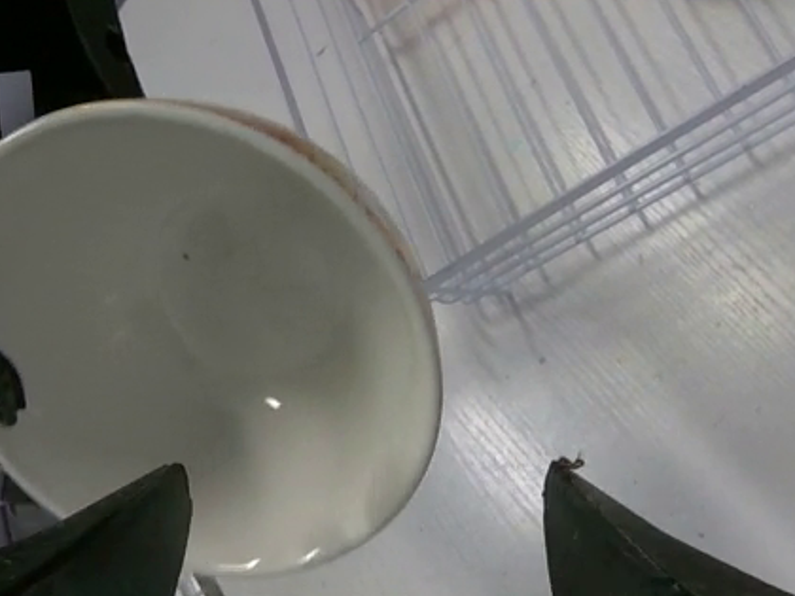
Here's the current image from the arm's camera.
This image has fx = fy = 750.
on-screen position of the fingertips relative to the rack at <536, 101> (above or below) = below
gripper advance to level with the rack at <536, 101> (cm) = 32.6
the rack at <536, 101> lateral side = right
